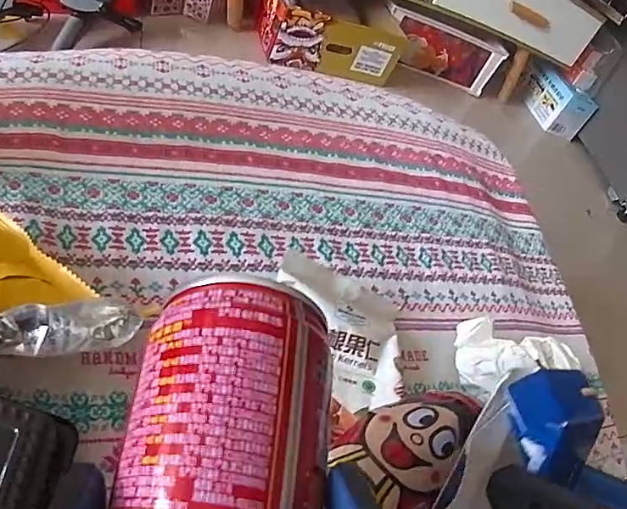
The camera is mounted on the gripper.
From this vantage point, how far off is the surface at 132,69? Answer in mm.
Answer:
336mm
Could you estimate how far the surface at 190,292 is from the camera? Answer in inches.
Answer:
4.8in
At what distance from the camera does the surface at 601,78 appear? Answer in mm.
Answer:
1302mm
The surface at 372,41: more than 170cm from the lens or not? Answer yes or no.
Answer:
No
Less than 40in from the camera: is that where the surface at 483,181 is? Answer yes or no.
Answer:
Yes
